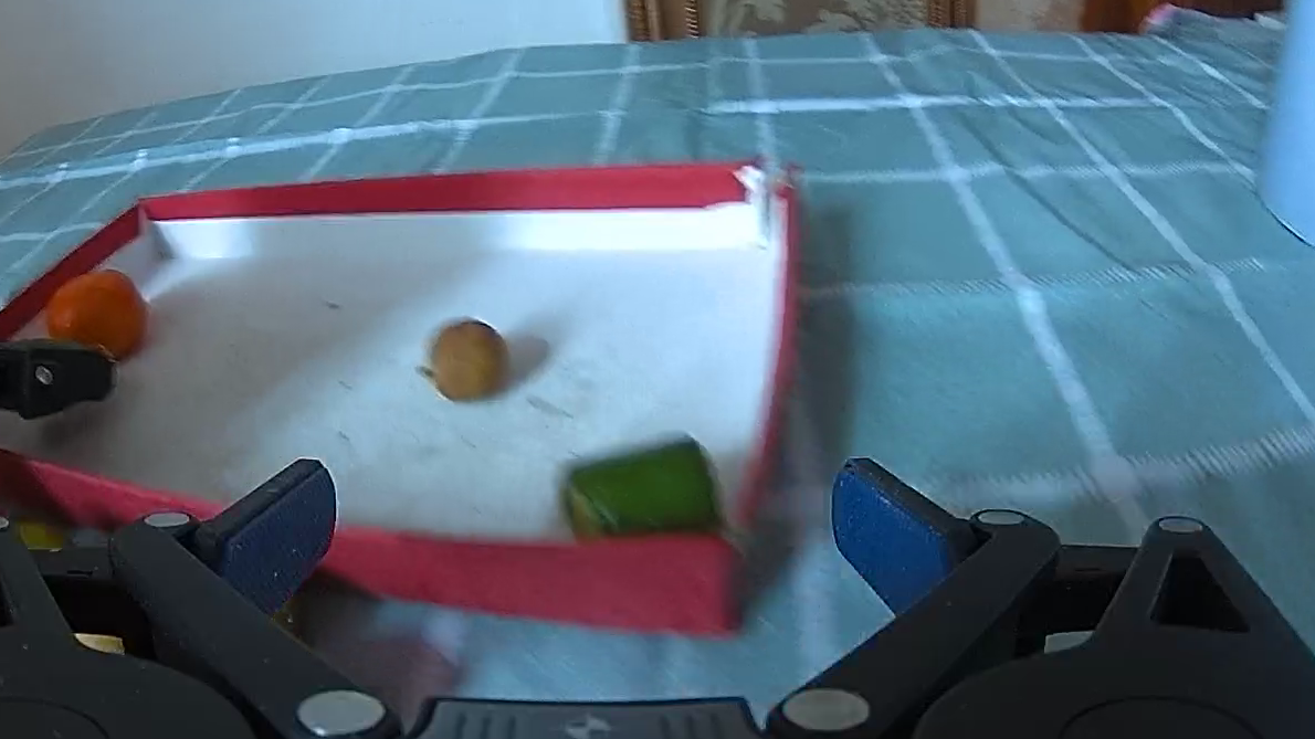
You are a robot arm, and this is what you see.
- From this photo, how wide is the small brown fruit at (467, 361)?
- 2.4 cm
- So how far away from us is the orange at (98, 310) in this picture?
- 29.5 cm
